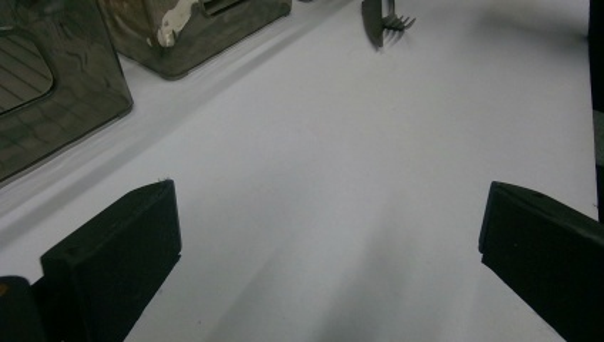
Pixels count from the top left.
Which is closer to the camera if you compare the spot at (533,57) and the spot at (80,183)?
The spot at (80,183) is closest.
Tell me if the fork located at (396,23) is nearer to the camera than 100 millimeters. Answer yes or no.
No.
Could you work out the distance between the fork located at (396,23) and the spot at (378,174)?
Best guess: 192 millimeters.
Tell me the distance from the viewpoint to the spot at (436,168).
Somewhere near 190 millimeters.
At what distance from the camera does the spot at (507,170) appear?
The camera is 196 millimeters from the spot at (507,170).
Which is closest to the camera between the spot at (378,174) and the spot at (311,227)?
The spot at (311,227) is closer.
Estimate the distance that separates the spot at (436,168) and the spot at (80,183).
Straight line: 198 millimeters.
